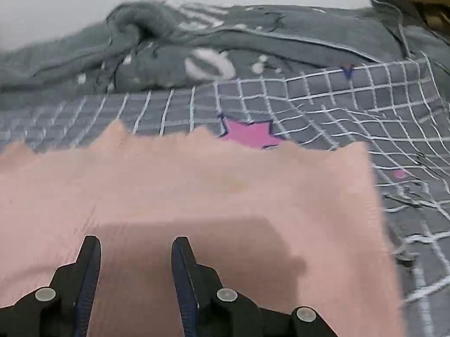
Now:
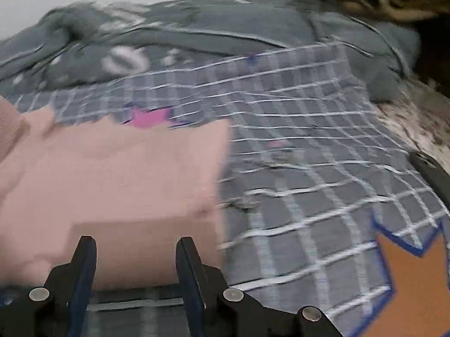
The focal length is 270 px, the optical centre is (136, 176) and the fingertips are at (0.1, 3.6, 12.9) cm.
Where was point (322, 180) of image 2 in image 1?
out of view
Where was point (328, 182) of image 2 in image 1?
out of view
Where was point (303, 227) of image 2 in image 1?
out of view
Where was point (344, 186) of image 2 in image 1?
out of view
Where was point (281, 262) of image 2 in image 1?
[438, 325]
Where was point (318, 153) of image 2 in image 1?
[441, 187]
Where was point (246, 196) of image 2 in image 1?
[405, 244]
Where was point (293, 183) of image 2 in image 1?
[434, 226]
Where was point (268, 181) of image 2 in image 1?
[414, 224]
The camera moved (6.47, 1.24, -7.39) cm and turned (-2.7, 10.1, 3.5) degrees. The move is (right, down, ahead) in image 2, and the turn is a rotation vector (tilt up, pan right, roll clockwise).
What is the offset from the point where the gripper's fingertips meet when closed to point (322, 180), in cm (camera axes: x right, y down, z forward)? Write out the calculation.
Match in image 1: out of view, so can't triangulate
Depth by eye ~ 20.9 cm
Right of the camera ~ 17.4 cm
Down from the camera ~ 0.3 cm
From the fingertips = (right, down, depth) - fingertips = (17.4, 0.3, 20.9) - (0.1, 3.6, 12.9) = (17.3, -3.3, 8.0) cm
Between the fingers? no
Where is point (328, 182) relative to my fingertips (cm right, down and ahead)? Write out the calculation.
Match in image 1: out of view, so can't triangulate
Depth by eye ~ 20.3 cm
Right of the camera ~ 17.8 cm
Down from the camera ~ 0.6 cm
From the fingertips = (right, down, depth) - fingertips = (17.8, 0.6, 20.3) - (0.1, 3.6, 12.9) = (17.7, -3.0, 7.4) cm
Between the fingers? no
